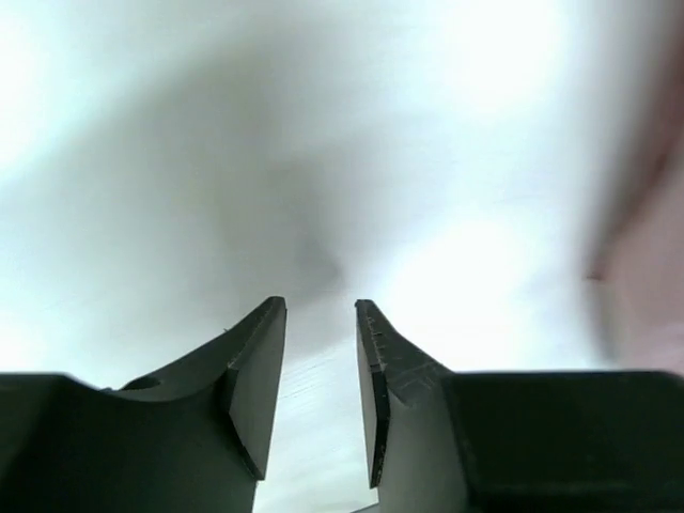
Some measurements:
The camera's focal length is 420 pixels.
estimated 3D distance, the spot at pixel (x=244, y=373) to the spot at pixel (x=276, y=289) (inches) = 3
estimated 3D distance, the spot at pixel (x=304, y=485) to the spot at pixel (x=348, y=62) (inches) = 12
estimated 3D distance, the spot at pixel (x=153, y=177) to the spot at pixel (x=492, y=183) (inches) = 4
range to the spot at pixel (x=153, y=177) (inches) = 5
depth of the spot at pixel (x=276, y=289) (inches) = 7
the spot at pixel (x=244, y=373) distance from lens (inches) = 4
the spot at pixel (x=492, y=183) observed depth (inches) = 6
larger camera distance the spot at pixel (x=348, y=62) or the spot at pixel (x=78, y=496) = spot at pixel (x=348, y=62)
